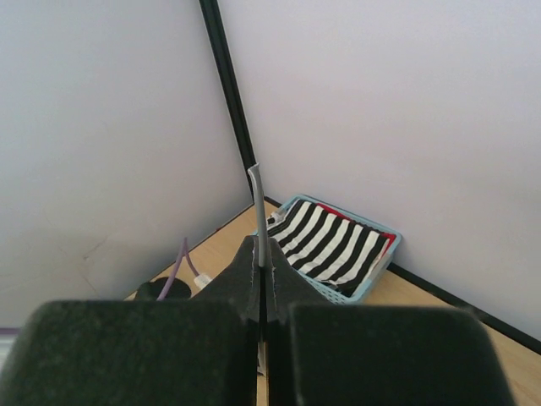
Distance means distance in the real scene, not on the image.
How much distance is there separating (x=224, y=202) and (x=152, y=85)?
40.2cm

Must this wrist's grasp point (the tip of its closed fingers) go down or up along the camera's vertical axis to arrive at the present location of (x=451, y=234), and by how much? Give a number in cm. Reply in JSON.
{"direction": "down", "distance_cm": 3.8}

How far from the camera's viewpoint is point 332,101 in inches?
25.29

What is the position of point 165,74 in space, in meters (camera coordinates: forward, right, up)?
(0.739, -0.240, 0.291)

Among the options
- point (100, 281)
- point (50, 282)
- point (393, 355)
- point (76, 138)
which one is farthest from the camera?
point (100, 281)

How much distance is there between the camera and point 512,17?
374 mm

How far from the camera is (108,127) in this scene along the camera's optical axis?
0.700 m

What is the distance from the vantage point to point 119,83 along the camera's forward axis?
681 mm

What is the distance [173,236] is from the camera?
0.930 metres

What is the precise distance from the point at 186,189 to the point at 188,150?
0.108m

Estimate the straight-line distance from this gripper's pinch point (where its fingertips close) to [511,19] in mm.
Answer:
427

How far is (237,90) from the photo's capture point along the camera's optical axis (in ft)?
2.797

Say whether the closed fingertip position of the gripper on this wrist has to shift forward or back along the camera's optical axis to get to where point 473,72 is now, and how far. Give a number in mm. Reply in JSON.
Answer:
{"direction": "forward", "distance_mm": 286}

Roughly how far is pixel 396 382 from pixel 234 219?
3.185 feet

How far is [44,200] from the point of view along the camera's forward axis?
67.0 centimetres

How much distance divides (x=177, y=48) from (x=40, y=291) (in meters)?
0.623

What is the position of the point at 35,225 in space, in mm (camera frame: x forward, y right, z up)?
(678, -488, -42)

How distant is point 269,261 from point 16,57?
676mm

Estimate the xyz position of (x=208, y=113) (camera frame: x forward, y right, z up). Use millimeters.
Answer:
(854, -165, 235)

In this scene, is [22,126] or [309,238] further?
[309,238]

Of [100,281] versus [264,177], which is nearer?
[100,281]

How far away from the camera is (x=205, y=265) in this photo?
86.7cm

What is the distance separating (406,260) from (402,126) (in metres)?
0.332

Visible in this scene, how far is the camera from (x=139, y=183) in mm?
798

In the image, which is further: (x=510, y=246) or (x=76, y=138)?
(x=76, y=138)

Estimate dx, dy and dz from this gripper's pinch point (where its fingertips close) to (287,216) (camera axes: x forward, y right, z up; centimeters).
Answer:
(69.8, 4.5, -1.2)

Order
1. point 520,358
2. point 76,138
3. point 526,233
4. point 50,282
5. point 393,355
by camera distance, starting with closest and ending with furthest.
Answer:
point 393,355, point 526,233, point 520,358, point 76,138, point 50,282
